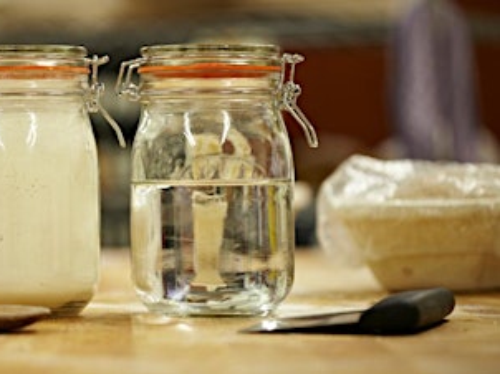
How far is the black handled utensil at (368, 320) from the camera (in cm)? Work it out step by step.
Edges: (241, 331), (453, 296)
True span ≈ 12.9 cm
Span in the image = √((453 − 241)² + (331 − 296)²) = 215 px
Focal length ≈ 1800 px
Depth = focal length × true span / span in the image = 1800 × 12.9 / 215 = 108.0 cm
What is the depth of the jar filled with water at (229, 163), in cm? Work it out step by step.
Edges: (217, 44), (217, 315)
True span ≈ 17.6 cm
Span in the image = 315 − 44 = 271 px
Depth = focal length × true span / span in the image = 1800 × 17.6 / 271 = 116.9 cm
